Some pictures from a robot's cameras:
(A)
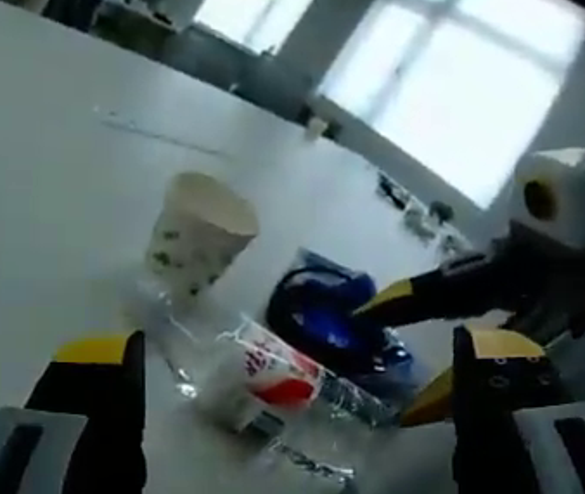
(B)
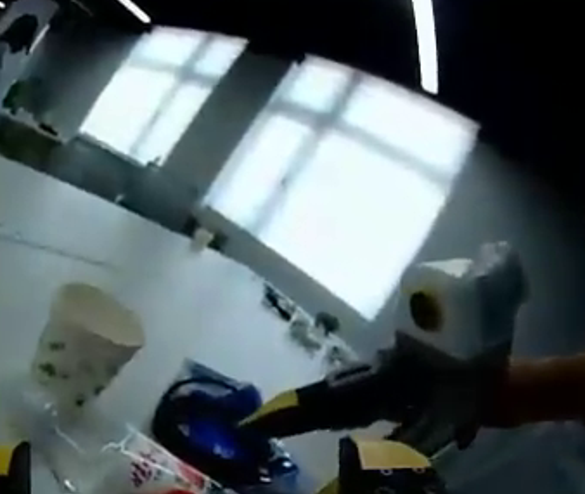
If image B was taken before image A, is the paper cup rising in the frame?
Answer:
Yes
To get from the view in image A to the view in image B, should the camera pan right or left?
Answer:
Right
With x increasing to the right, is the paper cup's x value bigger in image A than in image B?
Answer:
Yes
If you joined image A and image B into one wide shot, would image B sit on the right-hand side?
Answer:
Yes
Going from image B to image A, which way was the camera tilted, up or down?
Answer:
Down
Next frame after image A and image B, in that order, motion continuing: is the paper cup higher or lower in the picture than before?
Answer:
Lower
